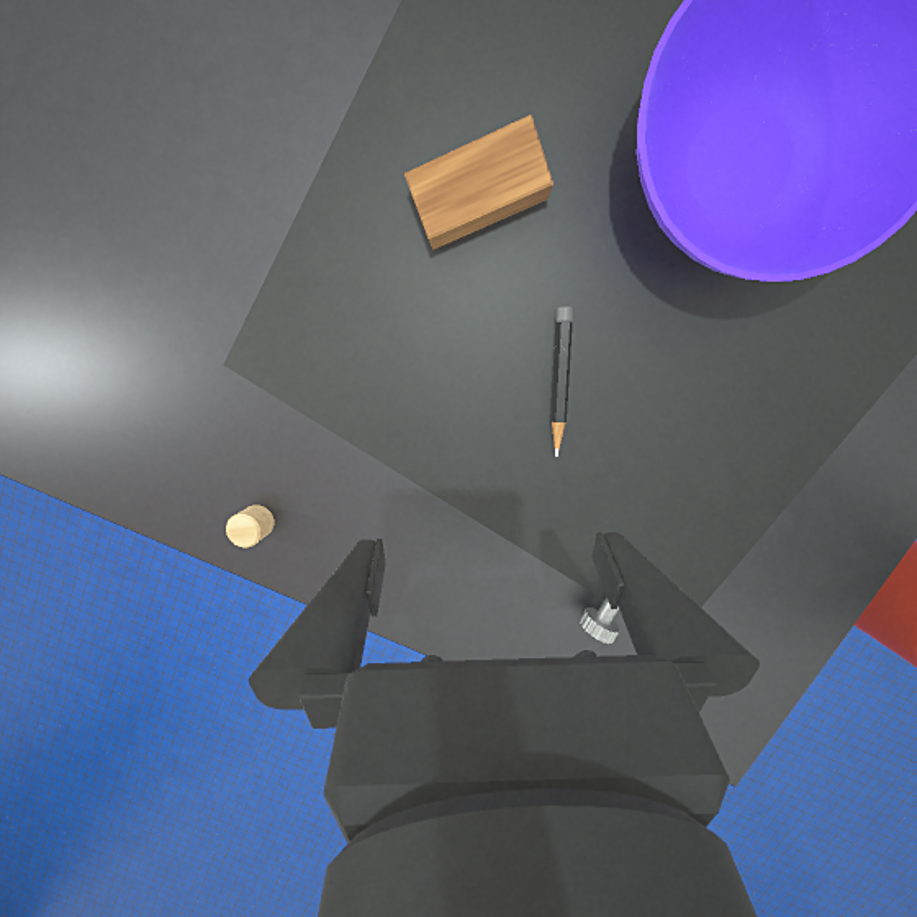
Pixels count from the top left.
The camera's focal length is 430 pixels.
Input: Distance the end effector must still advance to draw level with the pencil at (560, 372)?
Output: 12.8 cm
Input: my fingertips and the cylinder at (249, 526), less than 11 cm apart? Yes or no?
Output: no
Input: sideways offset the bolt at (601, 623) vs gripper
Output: 8.2 cm right
